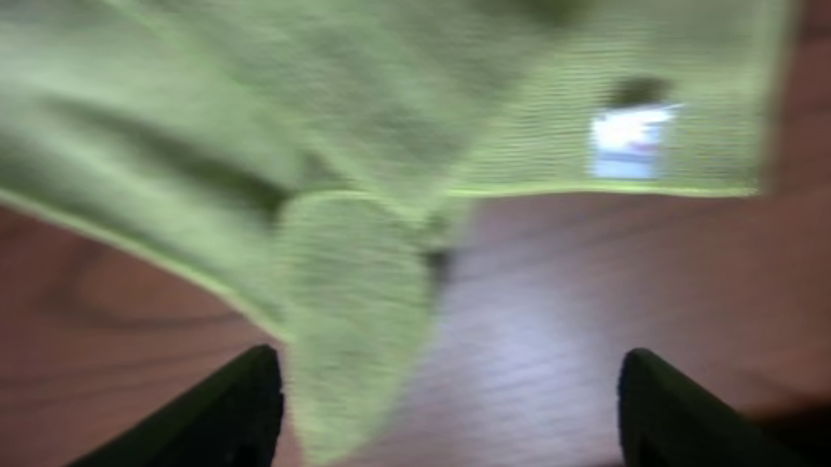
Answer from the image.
Seen from the hand camera, aiming at the cloth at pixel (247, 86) calls for a shift up.
Lining my fingers up with the cloth takes a sideways move of 3.2 inches left.
The camera sees the cloth at a depth of 8.5 inches.
